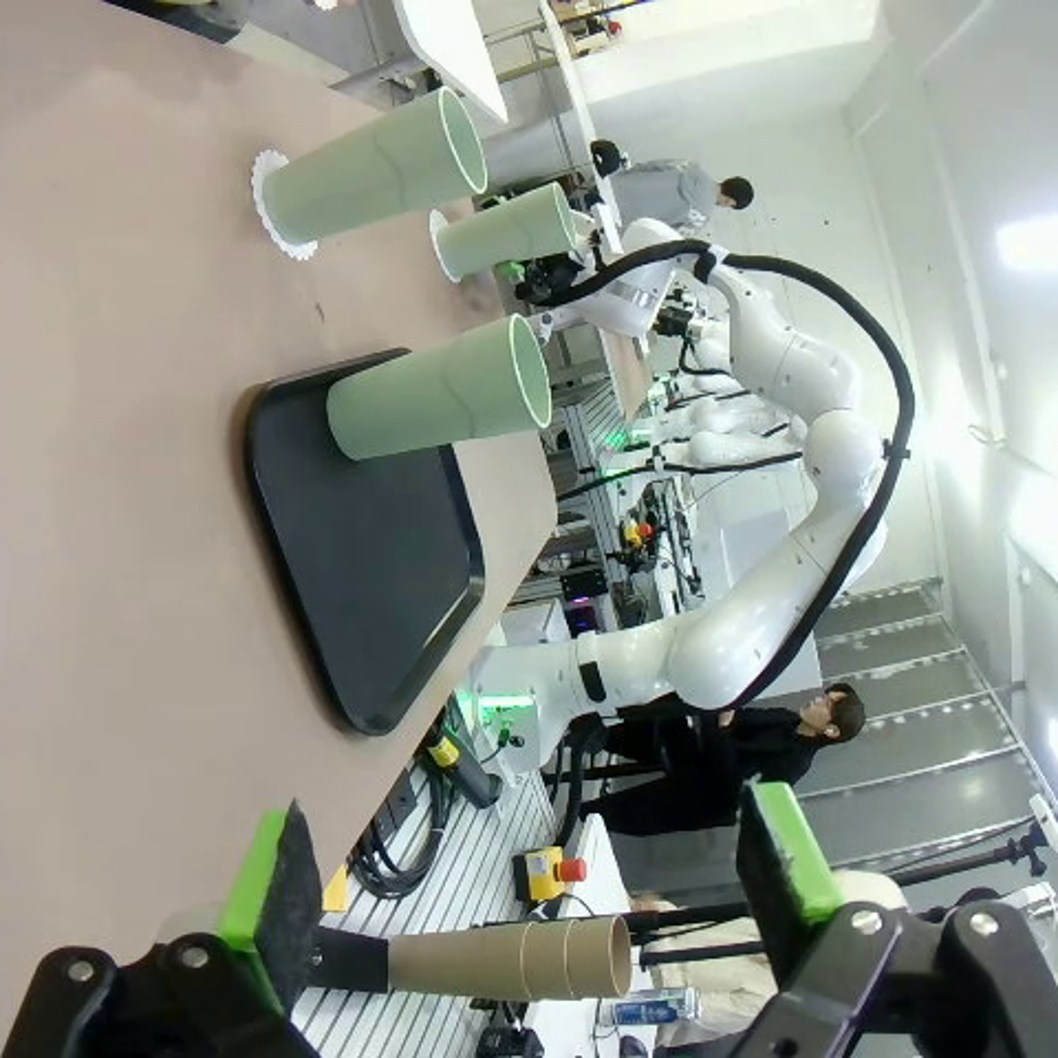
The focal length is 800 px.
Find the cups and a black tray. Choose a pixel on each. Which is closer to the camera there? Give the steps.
Cups: pixel (439, 393), depth ≈ 56.1 cm
Black tray: pixel (373, 552), depth ≈ 63.1 cm
Compare the depths: 56.1 < 63.1
Answer: cups
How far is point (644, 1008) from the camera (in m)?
1.127
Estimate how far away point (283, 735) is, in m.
0.472
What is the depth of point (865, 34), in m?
3.223
